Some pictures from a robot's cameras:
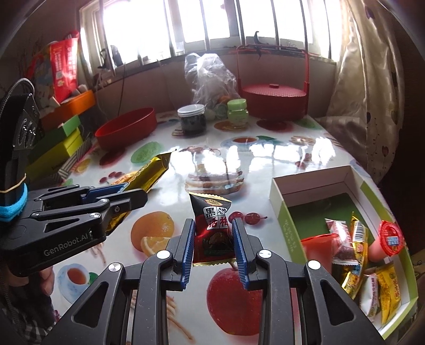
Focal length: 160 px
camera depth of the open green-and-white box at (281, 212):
17.2 cm
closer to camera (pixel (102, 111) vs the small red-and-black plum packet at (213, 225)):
The small red-and-black plum packet at (213, 225)
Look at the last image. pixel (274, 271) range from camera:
6.3 cm
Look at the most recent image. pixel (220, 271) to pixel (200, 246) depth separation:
4.5 cm
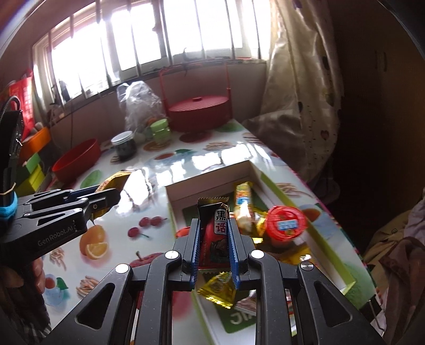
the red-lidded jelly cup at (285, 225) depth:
15.5 cm
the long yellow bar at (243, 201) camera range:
19.9 cm
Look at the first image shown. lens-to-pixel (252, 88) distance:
43.8 cm
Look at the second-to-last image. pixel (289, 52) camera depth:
45.3 cm
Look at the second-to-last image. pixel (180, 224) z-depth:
20.5 cm
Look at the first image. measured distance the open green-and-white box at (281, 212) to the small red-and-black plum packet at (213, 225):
9.9 cm
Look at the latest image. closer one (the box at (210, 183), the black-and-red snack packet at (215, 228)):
The black-and-red snack packet
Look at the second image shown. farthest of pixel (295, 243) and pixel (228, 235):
Pixel (295, 243)
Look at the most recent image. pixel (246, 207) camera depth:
18.9 cm
